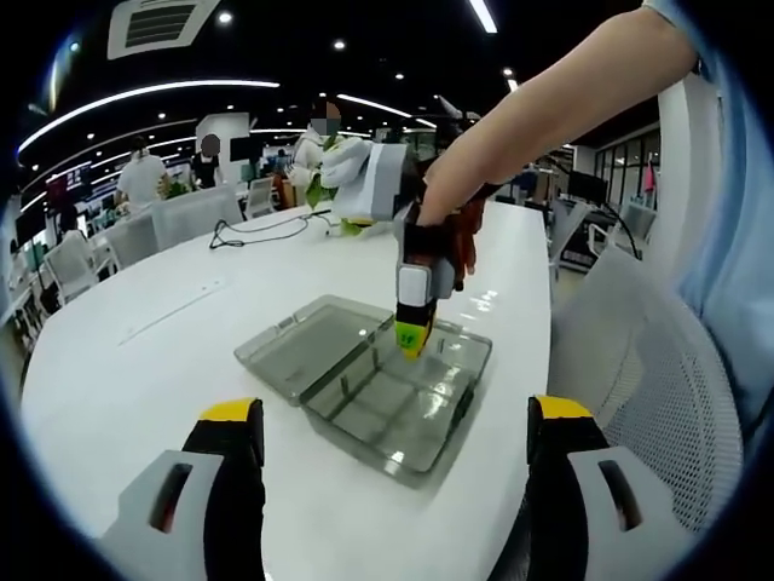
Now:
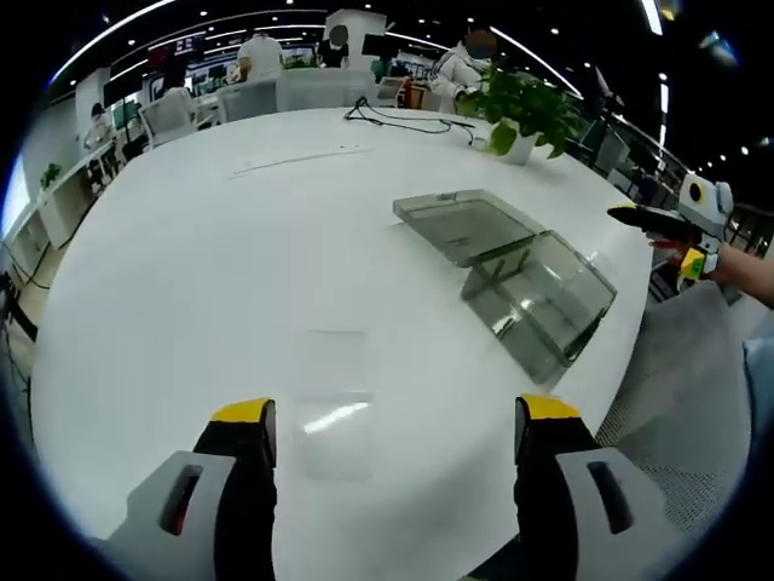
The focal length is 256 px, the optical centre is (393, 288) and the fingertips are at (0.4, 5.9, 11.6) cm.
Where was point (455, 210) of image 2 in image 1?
[297, 332]
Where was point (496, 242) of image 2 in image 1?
[330, 363]
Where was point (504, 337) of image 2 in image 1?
[373, 451]
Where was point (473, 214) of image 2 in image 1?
[316, 330]
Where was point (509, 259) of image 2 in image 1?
[353, 371]
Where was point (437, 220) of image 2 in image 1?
[275, 356]
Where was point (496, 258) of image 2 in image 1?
[333, 380]
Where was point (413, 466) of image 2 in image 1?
out of view
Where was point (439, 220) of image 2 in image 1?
[278, 355]
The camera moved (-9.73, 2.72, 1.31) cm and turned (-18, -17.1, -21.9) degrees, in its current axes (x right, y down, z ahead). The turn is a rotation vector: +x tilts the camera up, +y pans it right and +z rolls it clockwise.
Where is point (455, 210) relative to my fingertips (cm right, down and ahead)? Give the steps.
Match in image 1: (297, 332)
Lens distortion: too large to triangulate
Depth: about 29.2 cm
Right of the camera: about 7.5 cm
Down from the camera: about -9.5 cm
Offset = (right, down, depth) - fingertips = (7.5, -9.5, 29.2) - (0.4, 5.9, 11.6) = (7.1, -15.4, 17.6) cm
Between the fingers? no
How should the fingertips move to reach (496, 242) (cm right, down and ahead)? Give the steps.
Match in image 1: (330, 363)
Lens distortion: too large to triangulate
Depth: about 25.1 cm
Right of the camera: about 10.9 cm
Down from the camera: about -4.9 cm
Offset = (right, down, depth) - fingertips = (10.9, -4.9, 25.1) - (0.4, 5.9, 11.6) = (10.5, -10.8, 13.5) cm
Between the fingers? no
